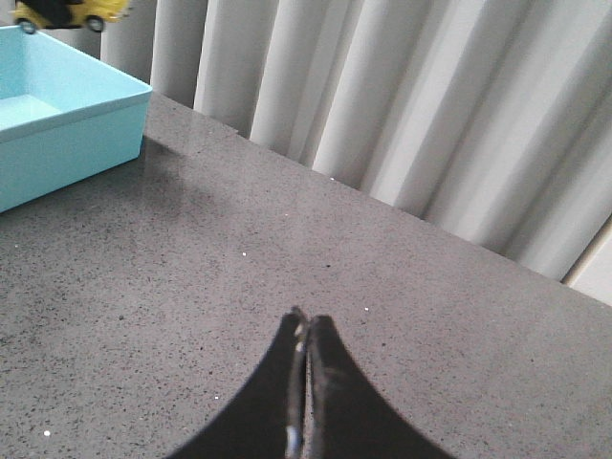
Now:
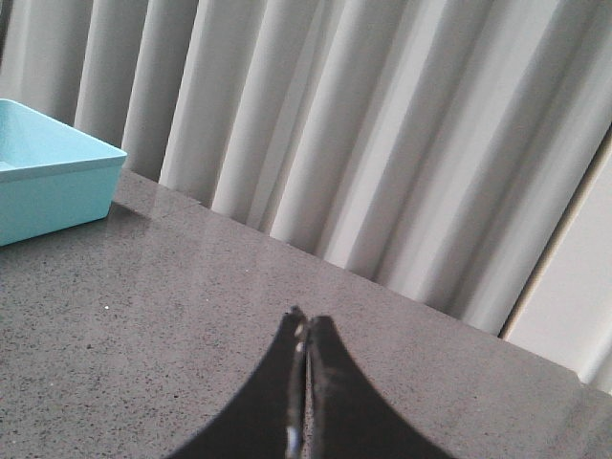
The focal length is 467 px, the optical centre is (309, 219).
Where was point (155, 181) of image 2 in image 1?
[189, 107]
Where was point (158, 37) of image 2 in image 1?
out of view
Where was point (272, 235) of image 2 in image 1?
[314, 169]
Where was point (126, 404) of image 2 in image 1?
[159, 385]
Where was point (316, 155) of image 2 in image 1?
[363, 78]
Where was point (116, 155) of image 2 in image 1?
[141, 91]
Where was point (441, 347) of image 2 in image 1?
[497, 299]
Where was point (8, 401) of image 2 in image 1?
[40, 386]
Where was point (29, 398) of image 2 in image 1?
[61, 381]
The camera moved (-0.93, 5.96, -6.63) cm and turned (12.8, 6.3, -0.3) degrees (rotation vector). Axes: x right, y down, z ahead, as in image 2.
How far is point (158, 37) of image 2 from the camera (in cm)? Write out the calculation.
Match in image 1: out of view, so can't triangulate
Depth ≈ 83.4 cm
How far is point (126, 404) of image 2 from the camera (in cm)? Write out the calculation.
Match in image 1: (159, 385)
Lens distortion: small
Corrected for the turn = (159, 385) rotated by (-12.8, -6.3, 0.3) degrees = (76, 526)
Shift in y = 526 - 404 = 122 px
Pixels from centre = 526 - 219 = 307 px
Depth = (focal length * move down - pixels from centre * move ahead) / shift = (467 * 5.96 - 307 * (-6.63)) / 122 = (2783.32 - (-2035.41)) / 122 = 4818.73 / 122 = 39.5 cm
